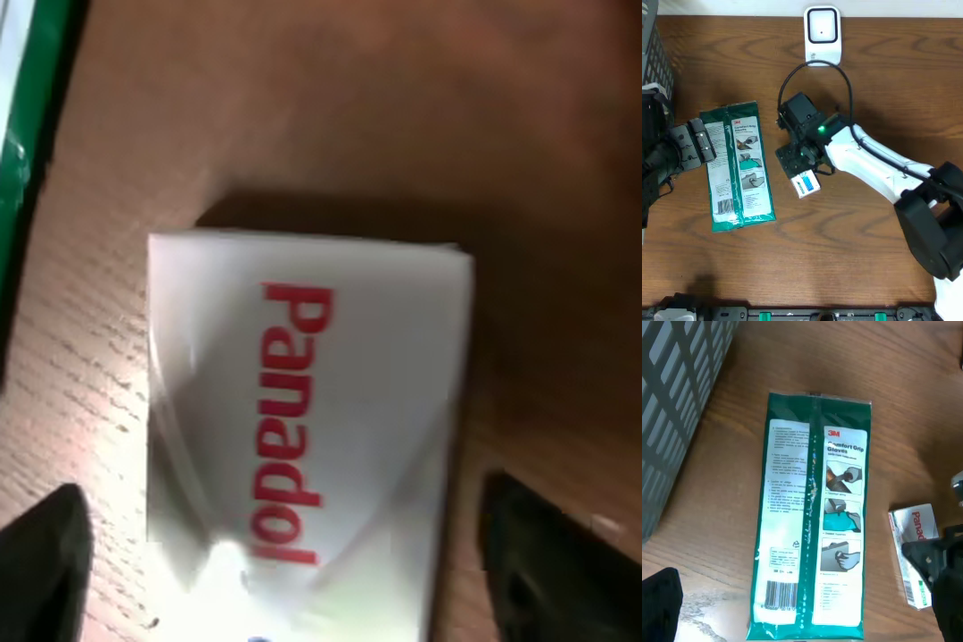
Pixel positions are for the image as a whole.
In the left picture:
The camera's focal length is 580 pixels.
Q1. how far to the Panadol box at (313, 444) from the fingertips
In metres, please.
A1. 0.018 metres

